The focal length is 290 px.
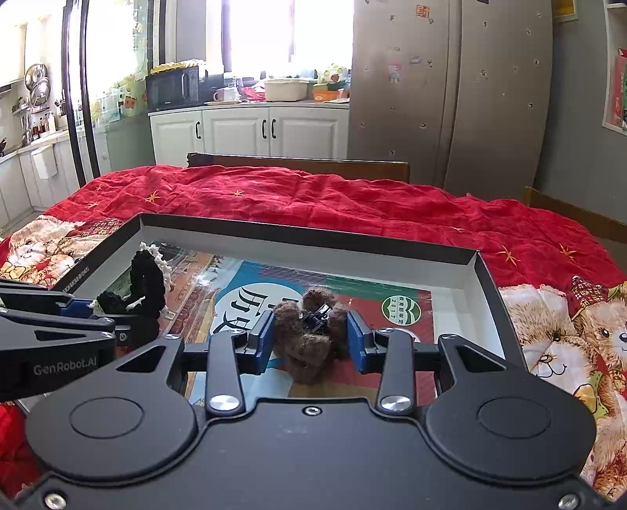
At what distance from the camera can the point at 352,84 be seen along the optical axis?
104.0cm

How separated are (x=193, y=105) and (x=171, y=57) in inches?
26.28

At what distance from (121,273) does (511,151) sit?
1378 millimetres

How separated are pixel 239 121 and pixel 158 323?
5.341 feet

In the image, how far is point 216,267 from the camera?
238 millimetres

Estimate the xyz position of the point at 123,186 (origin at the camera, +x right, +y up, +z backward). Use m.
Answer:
(-0.326, 0.104, -0.423)

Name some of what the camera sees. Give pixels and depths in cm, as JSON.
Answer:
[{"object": "fridge", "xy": [451, 98], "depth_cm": 97.4}, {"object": "scrunchie", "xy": [147, 281], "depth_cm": 17.3}, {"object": "brown fuzzy hair clip", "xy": [310, 334], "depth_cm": 15.0}]

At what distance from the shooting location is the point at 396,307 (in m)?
0.203

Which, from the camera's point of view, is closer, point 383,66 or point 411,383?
point 411,383

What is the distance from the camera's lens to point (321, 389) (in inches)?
5.90

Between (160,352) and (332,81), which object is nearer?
(160,352)

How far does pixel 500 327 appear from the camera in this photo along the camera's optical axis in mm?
153

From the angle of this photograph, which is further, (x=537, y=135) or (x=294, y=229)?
(x=537, y=135)

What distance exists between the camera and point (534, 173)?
102.7 centimetres

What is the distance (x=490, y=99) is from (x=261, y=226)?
46.97 inches

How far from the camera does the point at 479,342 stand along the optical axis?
16.9cm

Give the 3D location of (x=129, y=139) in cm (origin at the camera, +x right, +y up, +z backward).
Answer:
(-129.5, 76.2, -167.9)

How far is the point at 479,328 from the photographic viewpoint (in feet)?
0.575
